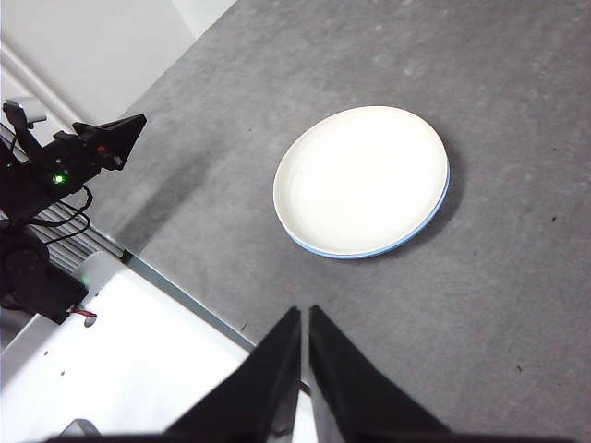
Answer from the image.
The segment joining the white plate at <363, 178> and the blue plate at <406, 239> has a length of 11.2 centimetres.
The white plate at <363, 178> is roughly 20.0 centimetres across.
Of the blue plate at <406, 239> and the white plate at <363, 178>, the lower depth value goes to the blue plate.
